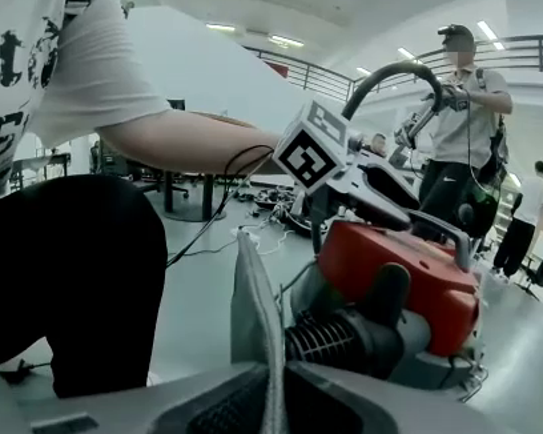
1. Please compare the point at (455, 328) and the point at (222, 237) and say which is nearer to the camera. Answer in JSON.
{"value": "point at (455, 328)"}
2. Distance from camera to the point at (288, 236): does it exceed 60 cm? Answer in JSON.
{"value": true}
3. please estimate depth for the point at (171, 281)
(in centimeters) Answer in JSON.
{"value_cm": 79.7}
